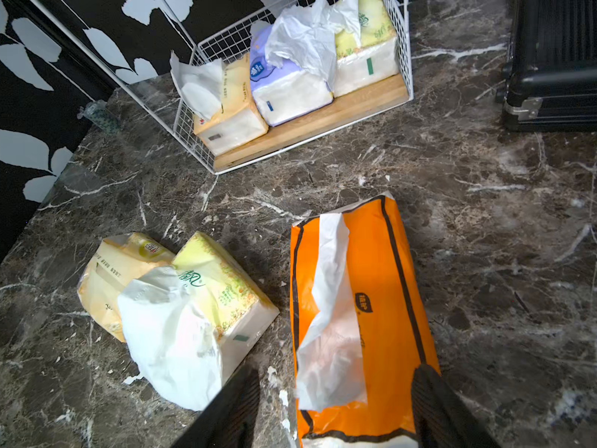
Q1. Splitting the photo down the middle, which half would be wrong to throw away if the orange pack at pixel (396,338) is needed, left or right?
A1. right

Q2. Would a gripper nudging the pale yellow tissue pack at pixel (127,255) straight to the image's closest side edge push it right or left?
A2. left

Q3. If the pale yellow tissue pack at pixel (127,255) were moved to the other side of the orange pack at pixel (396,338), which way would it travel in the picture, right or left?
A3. right

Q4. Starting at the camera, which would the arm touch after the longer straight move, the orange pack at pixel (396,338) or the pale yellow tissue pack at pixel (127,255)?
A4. the pale yellow tissue pack

